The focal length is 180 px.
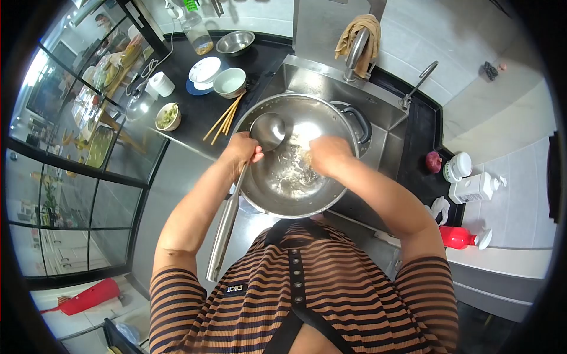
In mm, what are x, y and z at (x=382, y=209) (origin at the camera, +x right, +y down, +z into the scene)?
(158, 50, 261)

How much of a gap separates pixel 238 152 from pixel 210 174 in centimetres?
6.4

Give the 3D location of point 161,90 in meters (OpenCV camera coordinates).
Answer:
(-0.540, -0.386, 0.602)

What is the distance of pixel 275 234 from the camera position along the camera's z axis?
37.0 cm

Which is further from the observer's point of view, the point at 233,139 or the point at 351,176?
the point at 233,139

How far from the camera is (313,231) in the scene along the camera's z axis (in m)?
0.367

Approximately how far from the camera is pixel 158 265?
206 mm

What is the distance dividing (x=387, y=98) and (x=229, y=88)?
59.9 cm

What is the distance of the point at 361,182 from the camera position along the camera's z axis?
0.275 meters

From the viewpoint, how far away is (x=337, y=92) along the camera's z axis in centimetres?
74.5

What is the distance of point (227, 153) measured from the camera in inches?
11.90

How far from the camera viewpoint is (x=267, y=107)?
409mm

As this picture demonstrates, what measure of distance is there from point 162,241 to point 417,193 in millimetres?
722

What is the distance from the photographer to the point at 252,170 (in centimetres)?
47.2

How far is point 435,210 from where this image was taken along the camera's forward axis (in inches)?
18.58

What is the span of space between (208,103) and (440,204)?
37.06 inches

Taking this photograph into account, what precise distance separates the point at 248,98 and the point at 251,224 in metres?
0.902

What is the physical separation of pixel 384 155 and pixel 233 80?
0.678 meters

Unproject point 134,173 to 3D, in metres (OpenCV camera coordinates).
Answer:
(-1.469, -0.040, 1.347)
